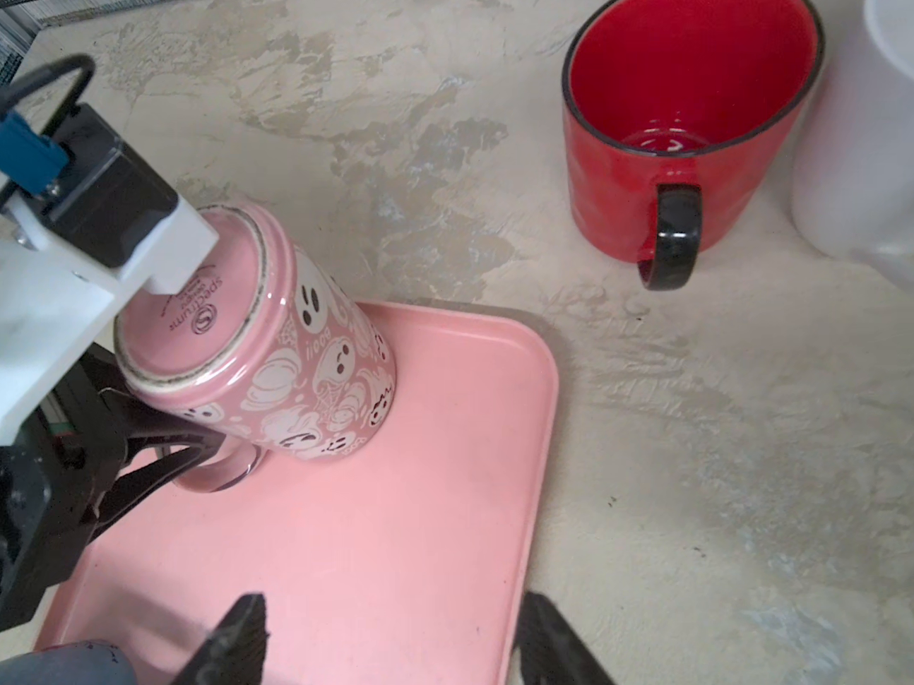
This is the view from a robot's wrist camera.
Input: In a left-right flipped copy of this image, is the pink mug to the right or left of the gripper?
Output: right
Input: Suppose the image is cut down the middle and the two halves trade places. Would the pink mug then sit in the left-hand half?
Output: no
